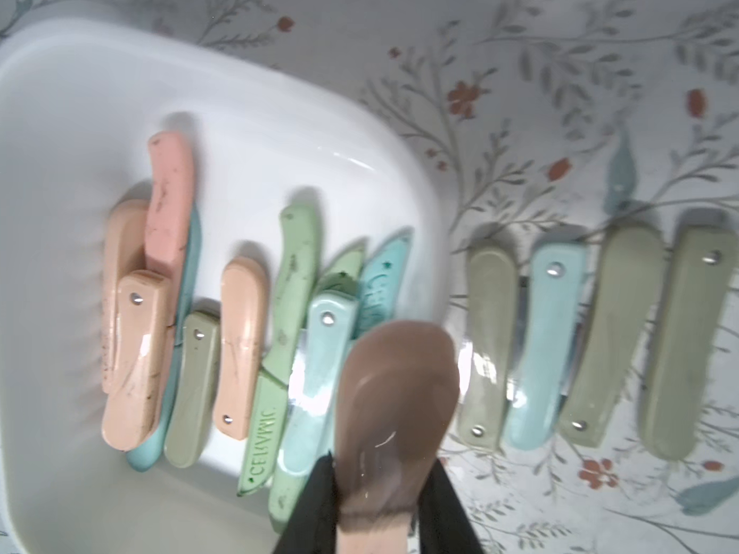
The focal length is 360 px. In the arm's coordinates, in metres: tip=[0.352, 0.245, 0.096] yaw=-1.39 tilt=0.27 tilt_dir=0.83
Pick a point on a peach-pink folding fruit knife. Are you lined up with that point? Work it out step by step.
Peach-pink folding fruit knife: pixel (393, 420)
Where the gripper would land: (384, 478)
Error right in the picture: about 0.004 m
Error up in the picture: about 0.028 m
Picture right, in the arm's axes = (cos(yaw), sin(yaw)) = (cos(-1.39), sin(-1.39)) = (0.180, -0.984)
Picture up, in the arm's axes = (-sin(yaw), cos(yaw)) = (0.984, 0.180)
Move = error right * picture right + error up * picture up = 0.004 * (0.180, -0.984) + 0.028 * (0.984, 0.180) = (0.028, 0.001) m
Goal = tip + move = (0.352, 0.245) + (0.028, 0.001) = (0.380, 0.246) m
Distance to move = sqrt(0.028^2 + 0.001^2) = 0.028 m
Lined up (within 0.02 m)? 0.028 >= 0.02, so no
